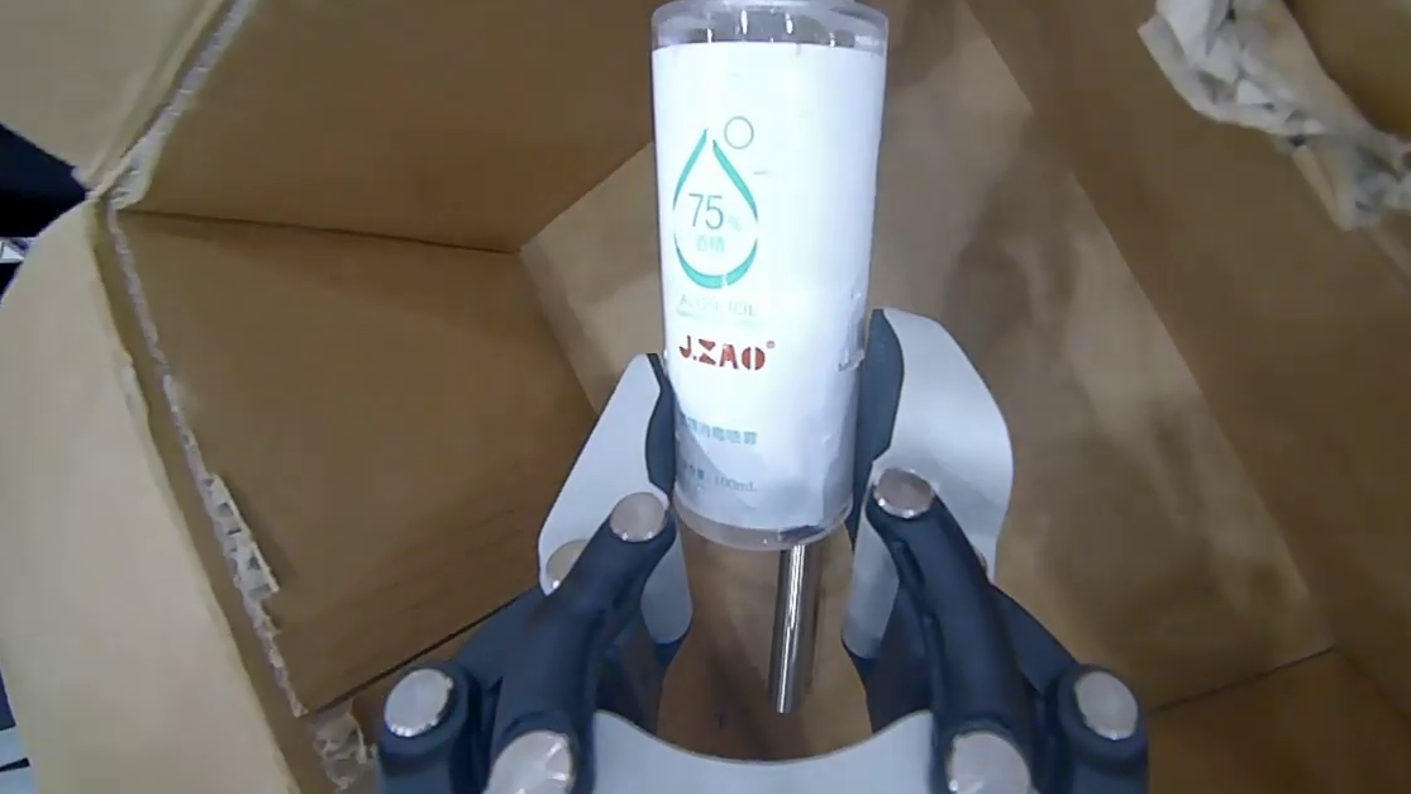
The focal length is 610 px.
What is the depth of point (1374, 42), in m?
0.07
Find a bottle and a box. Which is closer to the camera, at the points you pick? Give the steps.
Bottle: pixel (764, 209), depth ≈ 9.5 cm
Box: pixel (317, 375), depth ≈ 18.6 cm
Comparison: 9.5 < 18.6
Answer: bottle
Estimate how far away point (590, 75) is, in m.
0.21
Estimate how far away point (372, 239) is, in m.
0.23
